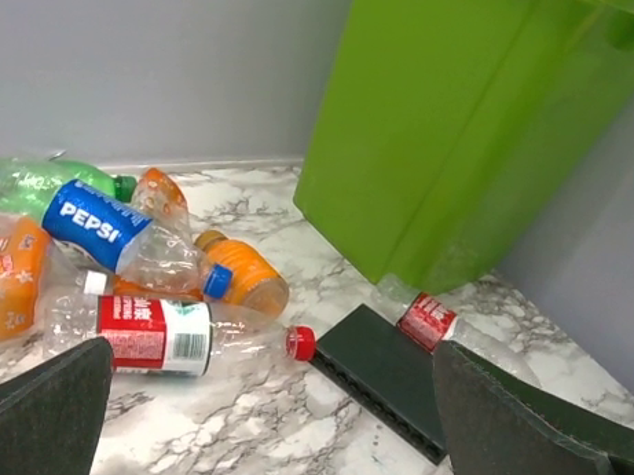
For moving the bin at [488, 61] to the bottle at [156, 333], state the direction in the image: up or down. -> Down.
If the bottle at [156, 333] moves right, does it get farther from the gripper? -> No.
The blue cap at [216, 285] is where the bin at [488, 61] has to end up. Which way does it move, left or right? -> Left.
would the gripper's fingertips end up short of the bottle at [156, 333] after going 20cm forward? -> No.
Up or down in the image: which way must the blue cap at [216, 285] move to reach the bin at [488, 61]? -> Up.
